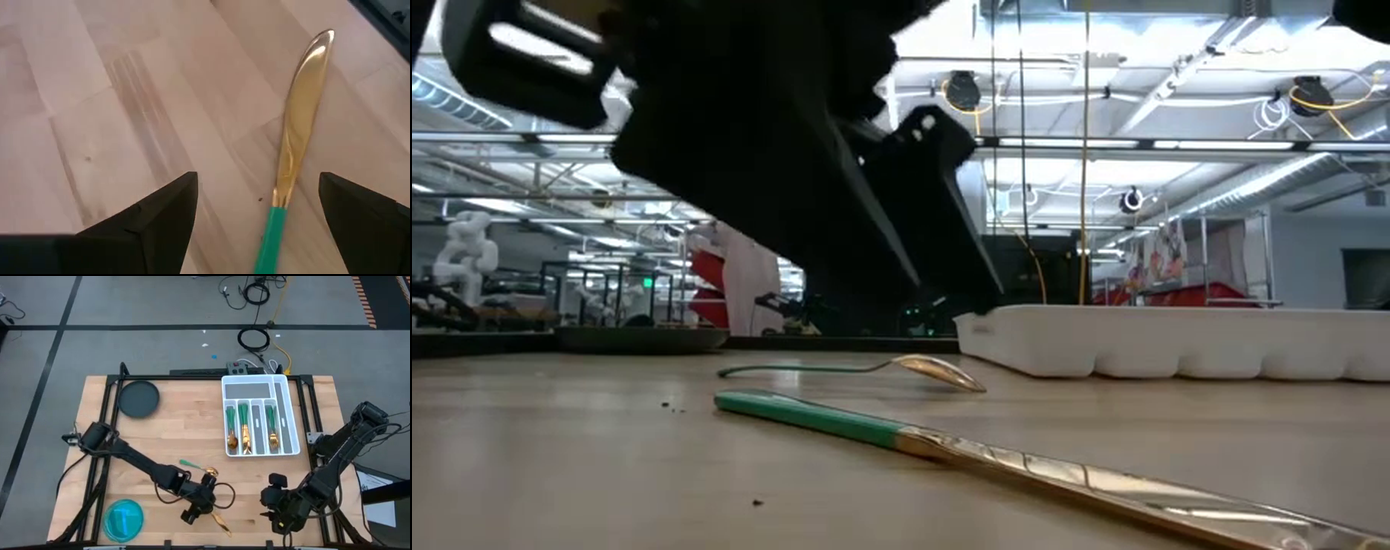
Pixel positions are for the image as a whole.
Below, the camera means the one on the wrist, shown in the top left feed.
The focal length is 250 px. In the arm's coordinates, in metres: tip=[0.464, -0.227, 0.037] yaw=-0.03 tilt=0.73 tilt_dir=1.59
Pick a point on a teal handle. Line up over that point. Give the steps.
Teal handle: pixel (267, 237)
Spot straight below the gripper: (262, 194)
Offset right in the image ≈ 0.003 m
Offset up in the image ≈ -0.023 m
Image right, in the arm's axes = (cos(yaw), sin(yaw)) = (cos(-0.03), sin(-0.03)) = (1.000, -0.030)
Image up, in the arm's axes = (-sin(yaw), cos(yaw)) = (0.030, 1.000)
Move = offset right * image right + offset up * image up = 0.003 * (1.000, -0.030) + (-0.023) * (0.030, 1.000) = (0.002, -0.023) m
Target = tip + move = (0.464, -0.227) + (0.002, -0.023) = (0.466, -0.250) m
Length of the move = sqrt(0.002^2 + (-0.023)^2) = 0.023 m
Already lined up (within 0.02 m)? 0.023 >= 0.02, so no
